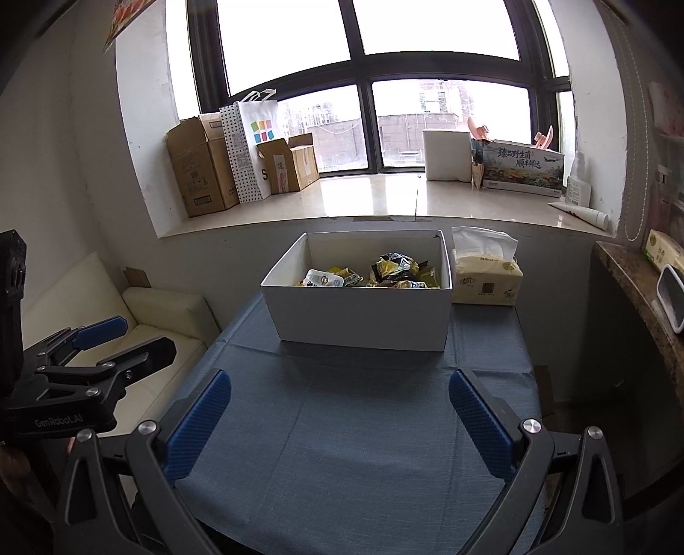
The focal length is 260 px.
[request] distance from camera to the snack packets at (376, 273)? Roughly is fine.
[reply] 48 centimetres.
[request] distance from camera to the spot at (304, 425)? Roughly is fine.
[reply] 32 centimetres.
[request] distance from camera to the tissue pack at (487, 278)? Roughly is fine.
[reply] 42 centimetres.
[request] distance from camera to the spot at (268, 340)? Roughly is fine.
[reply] 48 centimetres.
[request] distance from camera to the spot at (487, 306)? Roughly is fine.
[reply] 45 centimetres.
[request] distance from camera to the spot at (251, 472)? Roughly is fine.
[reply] 27 centimetres.
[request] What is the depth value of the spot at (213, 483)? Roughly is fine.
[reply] 25 centimetres.
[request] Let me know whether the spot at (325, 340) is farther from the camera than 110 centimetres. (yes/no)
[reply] No.
